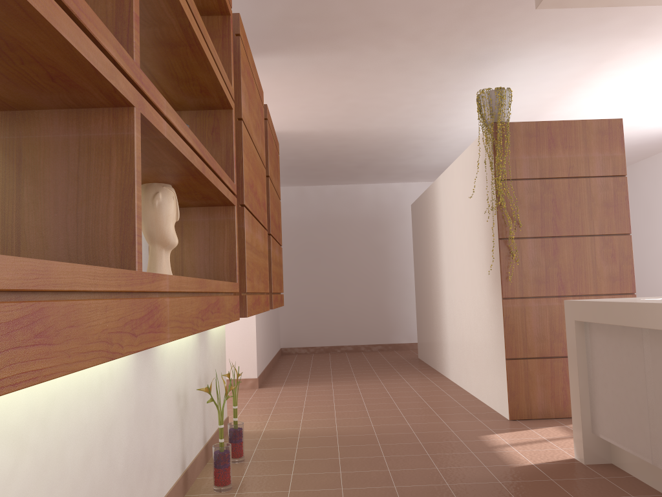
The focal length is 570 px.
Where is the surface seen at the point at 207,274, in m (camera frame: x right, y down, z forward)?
(-0.42, 0.09, 1.96)

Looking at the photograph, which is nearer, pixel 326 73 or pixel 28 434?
pixel 28 434

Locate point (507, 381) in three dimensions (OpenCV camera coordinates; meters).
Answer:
(1.17, 0.88, 3.80)

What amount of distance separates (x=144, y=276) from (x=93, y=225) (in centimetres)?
11

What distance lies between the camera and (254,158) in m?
2.60

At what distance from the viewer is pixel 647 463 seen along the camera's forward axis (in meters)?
2.49

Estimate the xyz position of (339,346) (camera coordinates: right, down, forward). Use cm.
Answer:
(13, 144, 845)

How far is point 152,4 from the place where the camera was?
4.17 feet

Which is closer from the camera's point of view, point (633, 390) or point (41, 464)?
point (41, 464)

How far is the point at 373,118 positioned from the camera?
17.7 ft

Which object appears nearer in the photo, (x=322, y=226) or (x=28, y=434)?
(x=28, y=434)

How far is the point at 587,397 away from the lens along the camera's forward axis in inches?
111

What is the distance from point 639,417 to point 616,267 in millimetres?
1715

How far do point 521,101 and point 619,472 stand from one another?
3.37 metres

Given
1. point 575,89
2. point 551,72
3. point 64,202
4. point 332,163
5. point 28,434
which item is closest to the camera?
point 64,202

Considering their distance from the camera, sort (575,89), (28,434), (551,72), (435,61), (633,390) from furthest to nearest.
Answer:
(575,89) > (551,72) > (435,61) > (633,390) > (28,434)

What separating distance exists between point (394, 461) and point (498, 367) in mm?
1350

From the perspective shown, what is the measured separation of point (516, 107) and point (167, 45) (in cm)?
435

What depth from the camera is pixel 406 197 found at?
8.65m

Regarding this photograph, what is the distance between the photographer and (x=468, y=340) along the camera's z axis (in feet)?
15.7

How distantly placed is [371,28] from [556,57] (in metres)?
1.47

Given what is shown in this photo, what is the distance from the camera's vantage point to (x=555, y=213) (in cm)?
388

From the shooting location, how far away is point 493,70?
4311 millimetres
